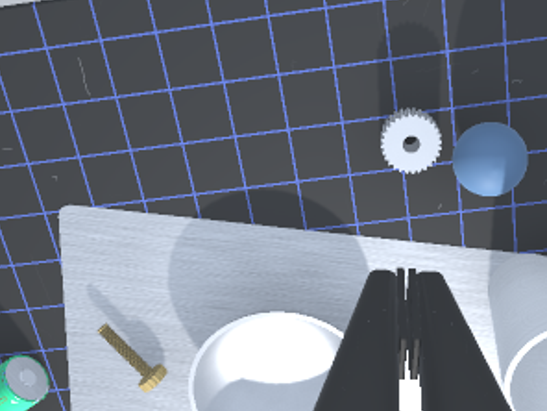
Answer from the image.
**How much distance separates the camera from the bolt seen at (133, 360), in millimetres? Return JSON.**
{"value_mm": 405}

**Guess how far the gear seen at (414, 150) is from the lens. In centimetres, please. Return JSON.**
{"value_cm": 32.8}

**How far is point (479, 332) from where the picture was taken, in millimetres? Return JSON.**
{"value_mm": 376}

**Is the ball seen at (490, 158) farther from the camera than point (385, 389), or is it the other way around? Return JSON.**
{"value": "ball seen at (490, 158)"}

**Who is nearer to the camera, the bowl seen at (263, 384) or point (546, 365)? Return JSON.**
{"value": "point (546, 365)"}

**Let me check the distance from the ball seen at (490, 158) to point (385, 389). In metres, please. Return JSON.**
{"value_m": 0.213}

